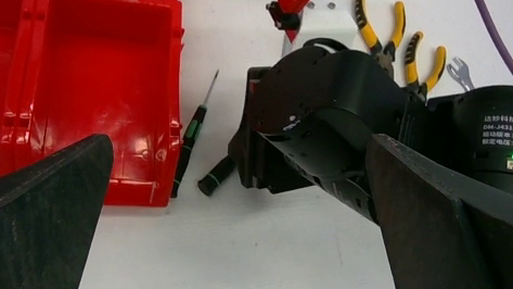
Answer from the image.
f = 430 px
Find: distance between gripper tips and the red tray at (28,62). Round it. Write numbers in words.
twenty-four centimetres
